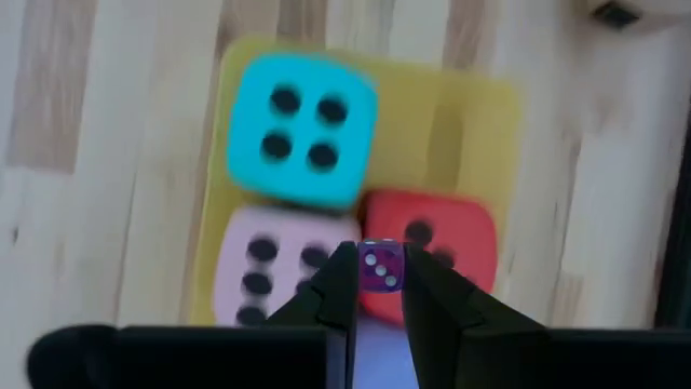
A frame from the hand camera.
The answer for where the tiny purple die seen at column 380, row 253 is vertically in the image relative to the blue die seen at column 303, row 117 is down.
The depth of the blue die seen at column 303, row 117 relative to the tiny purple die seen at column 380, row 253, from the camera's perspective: farther.
